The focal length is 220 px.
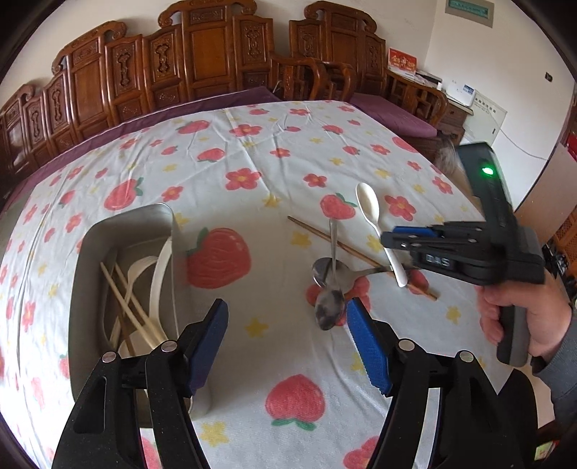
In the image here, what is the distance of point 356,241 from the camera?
10.21 inches

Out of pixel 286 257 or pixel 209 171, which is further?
pixel 209 171

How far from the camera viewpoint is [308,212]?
28.2 centimetres

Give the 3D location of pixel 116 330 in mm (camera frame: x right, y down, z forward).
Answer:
(-170, 84, 159)

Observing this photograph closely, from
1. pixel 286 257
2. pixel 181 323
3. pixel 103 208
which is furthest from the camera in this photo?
pixel 103 208

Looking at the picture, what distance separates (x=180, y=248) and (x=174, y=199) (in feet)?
0.387

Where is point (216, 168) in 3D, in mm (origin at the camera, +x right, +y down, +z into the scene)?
(-115, -124, 329)

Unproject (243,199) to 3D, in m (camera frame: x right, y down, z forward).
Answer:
(-0.059, -0.062, 0.289)

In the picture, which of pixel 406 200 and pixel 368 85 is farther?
pixel 368 85

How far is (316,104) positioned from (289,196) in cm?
45.6

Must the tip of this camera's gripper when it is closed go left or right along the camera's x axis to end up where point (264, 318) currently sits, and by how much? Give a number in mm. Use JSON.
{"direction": "left", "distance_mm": 22}

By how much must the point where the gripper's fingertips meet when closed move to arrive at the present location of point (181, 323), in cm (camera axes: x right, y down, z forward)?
(-7.9, 2.3, 1.4)

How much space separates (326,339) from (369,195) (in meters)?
0.207

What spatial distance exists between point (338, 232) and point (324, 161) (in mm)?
159

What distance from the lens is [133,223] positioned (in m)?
0.206

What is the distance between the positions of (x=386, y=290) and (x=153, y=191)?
35.2cm

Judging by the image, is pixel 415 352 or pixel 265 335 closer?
pixel 415 352

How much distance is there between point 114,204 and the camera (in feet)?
0.901

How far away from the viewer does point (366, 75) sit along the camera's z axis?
1.073 metres

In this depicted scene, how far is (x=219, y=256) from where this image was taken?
9.22 inches

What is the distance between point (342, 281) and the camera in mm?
217

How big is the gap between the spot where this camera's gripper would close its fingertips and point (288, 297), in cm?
8.3

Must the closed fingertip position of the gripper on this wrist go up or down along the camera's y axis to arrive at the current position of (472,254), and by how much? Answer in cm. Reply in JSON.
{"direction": "up", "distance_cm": 2.8}

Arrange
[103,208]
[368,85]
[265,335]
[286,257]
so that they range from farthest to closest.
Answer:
1. [368,85]
2. [103,208]
3. [286,257]
4. [265,335]

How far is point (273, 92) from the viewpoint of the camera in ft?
2.965

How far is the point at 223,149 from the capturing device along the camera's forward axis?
1.200 feet

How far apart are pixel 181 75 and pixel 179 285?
3.874 feet
